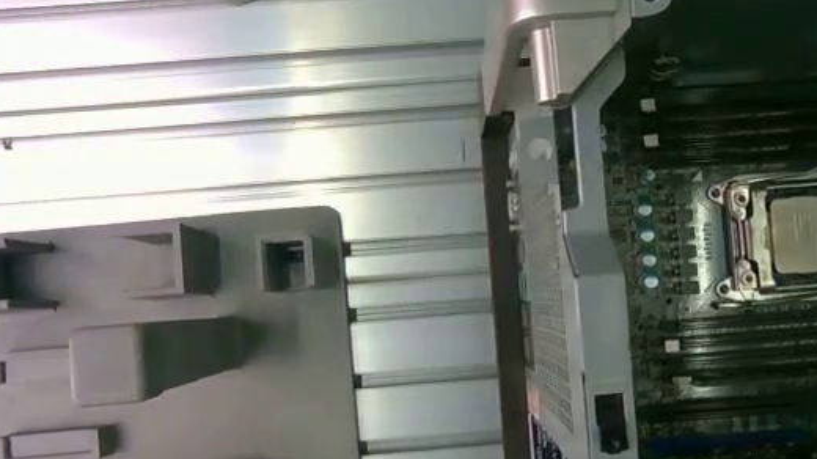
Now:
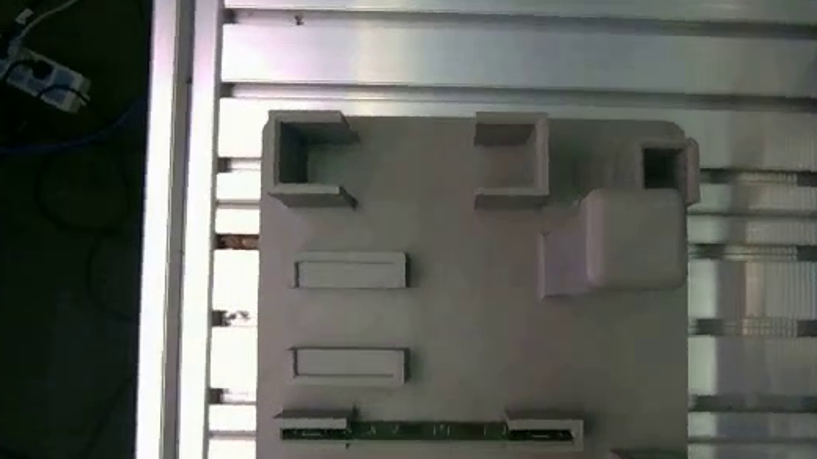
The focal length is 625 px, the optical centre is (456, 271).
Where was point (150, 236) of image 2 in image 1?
out of view
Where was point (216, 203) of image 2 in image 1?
out of view
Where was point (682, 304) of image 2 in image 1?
[345, 363]
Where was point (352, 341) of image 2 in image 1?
[62, 423]
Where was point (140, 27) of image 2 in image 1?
hidden
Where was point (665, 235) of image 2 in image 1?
[123, 359]
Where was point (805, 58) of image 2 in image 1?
[446, 136]
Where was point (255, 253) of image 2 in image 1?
out of view
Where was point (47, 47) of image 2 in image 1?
out of view
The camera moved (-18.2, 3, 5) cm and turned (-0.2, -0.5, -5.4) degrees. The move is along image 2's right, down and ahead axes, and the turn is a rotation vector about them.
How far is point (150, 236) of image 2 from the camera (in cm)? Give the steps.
Same point in image 1: out of view, so can't triangulate
Depth ~ 31.9 cm
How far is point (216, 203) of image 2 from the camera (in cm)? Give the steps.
Same point in image 1: out of view, so can't triangulate
Depth ~ 32.3 cm
